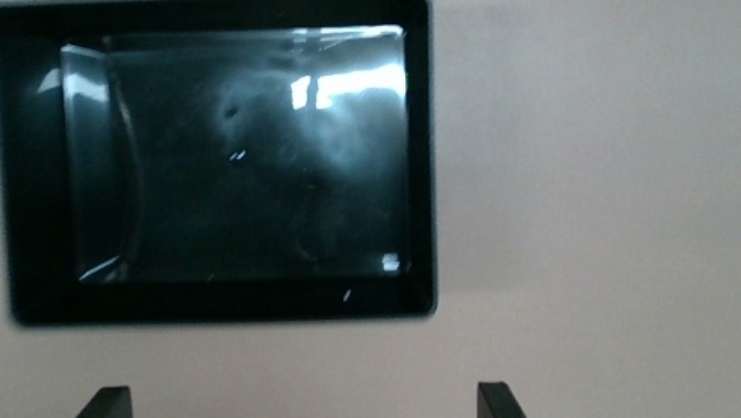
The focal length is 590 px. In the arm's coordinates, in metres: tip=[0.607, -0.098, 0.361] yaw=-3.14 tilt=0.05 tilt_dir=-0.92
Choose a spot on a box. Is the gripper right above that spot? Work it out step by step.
Box: pixel (212, 2)
Spot straight below the gripper: (340, 216)
Error right in the image ~ -0.093 m
Error up in the image ~ 0.173 m
Image right, in the arm's axes = (cos(yaw), sin(yaw)) = (cos(-3.14), sin(-3.14)) = (-1.000, -0.002)
Image up, in the arm's axes = (-sin(yaw), cos(yaw)) = (0.002, -1.000)
Move = error right * image right + error up * image up = -0.093 * (-1.000, -0.002) + 0.173 * (0.002, -1.000) = (0.093, -0.173) m
New position = tip + move = (0.607, -0.098) + (0.093, -0.173) = (0.700, -0.271) m
Length of the move = sqrt(0.093**2 + (-0.173)**2) = 0.196 m
Lined up (within 0.02 m)? 0.196 >= 0.02, so no
